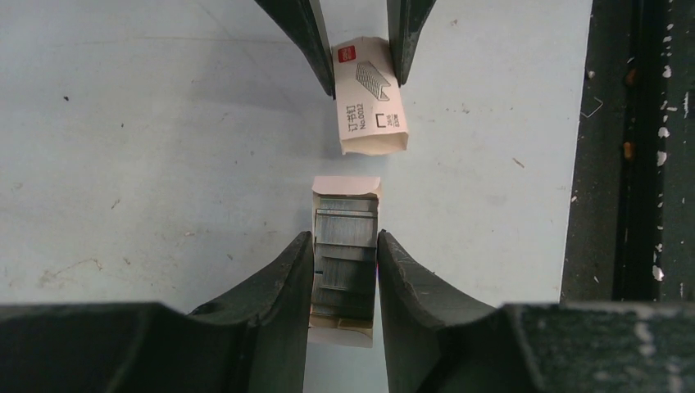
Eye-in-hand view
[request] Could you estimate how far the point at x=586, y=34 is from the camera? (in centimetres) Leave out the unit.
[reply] 18.9
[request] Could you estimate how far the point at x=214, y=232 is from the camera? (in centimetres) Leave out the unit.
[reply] 19.2
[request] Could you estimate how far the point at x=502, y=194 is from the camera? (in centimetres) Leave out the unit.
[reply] 17.2
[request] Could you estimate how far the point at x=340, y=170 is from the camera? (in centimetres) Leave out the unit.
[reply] 19.0
